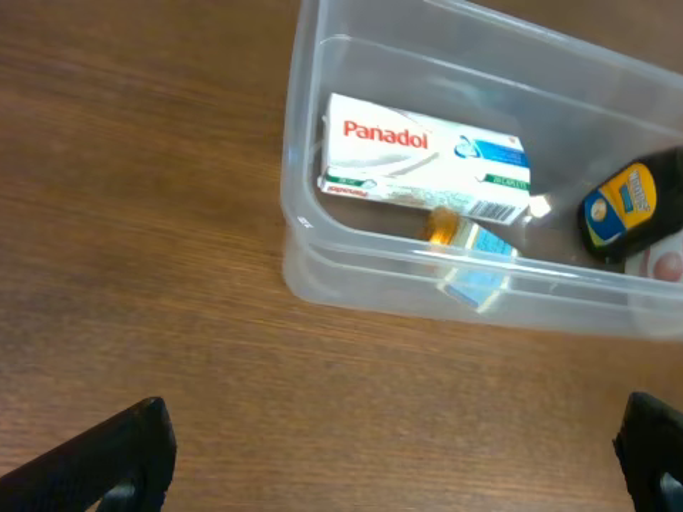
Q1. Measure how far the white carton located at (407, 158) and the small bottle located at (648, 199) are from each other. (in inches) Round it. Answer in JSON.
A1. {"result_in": 6}

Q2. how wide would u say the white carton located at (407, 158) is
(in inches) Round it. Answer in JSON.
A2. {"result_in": 2}

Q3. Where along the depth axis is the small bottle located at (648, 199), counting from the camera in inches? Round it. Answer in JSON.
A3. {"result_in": 10}

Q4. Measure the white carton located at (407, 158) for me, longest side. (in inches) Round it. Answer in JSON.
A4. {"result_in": 5}

